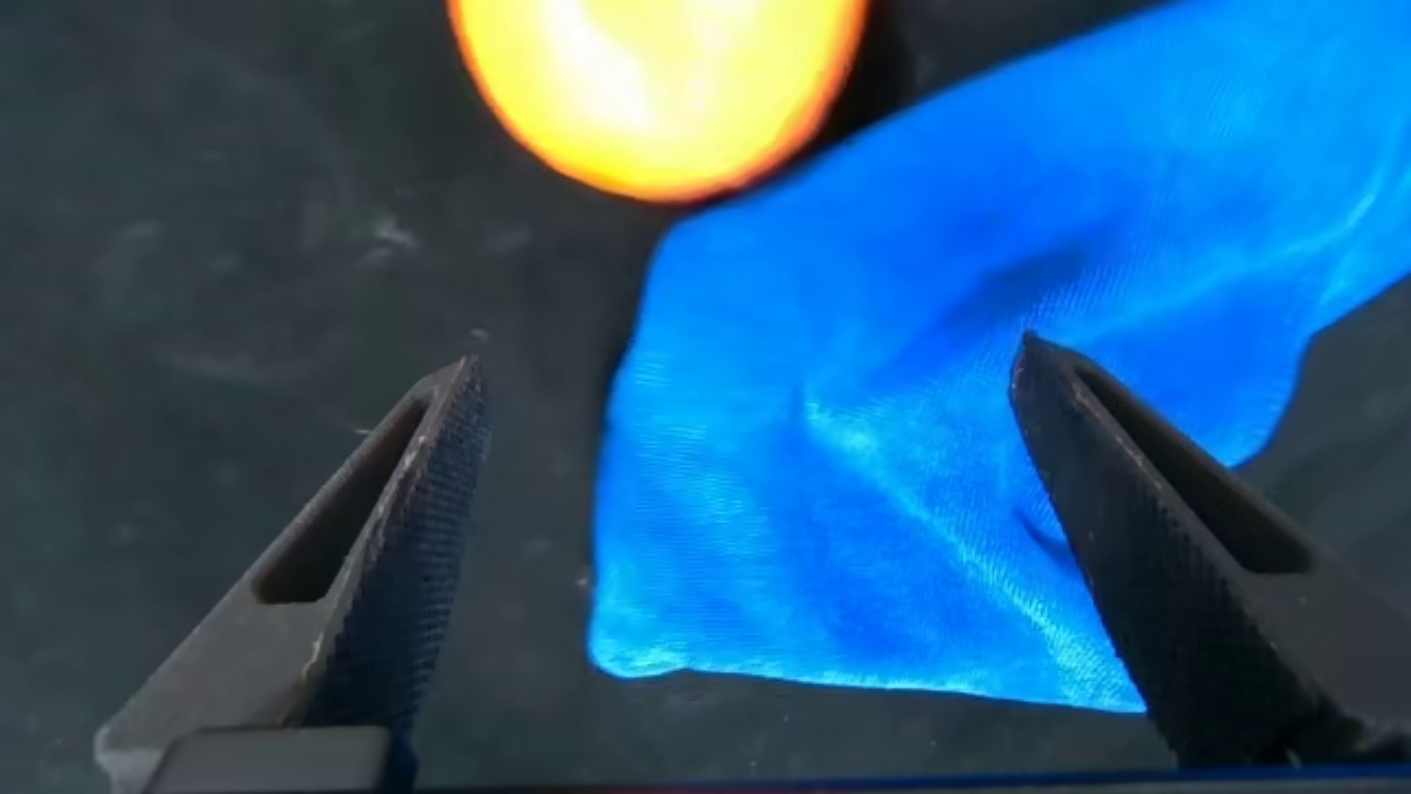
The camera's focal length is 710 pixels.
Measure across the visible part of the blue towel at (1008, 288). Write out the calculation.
Real size ~ 15.0 cm
Edges: (981, 695), (1024, 61)
Size in the image = sqrt((1024 - 981)**2 + (695 - 61)**2) = 635 px
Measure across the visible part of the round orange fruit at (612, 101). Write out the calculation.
Real size ~ 6.2 cm
Edges: (486, 101), (834, 101)
Size in the image = 834 - 486 = 348 px
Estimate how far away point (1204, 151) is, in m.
0.148
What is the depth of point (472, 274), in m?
0.170
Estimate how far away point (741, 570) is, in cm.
16.0
